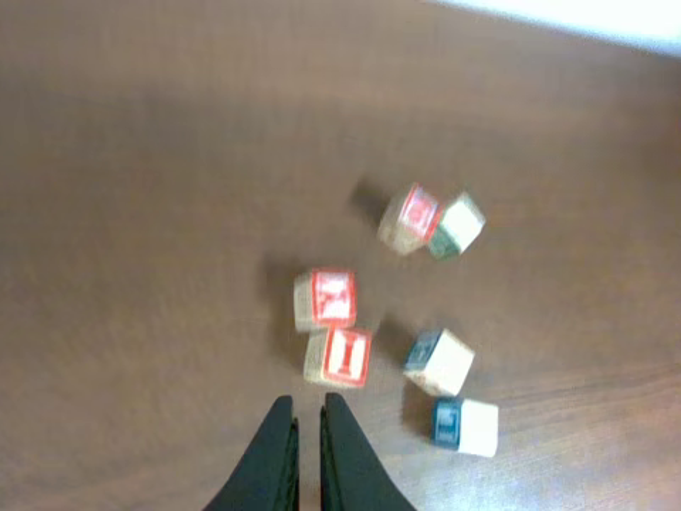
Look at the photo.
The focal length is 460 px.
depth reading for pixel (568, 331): 42.5 cm
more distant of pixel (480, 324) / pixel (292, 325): pixel (480, 324)
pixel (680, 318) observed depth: 50.7 cm
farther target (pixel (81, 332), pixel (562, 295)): pixel (562, 295)
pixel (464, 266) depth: 39.0 cm
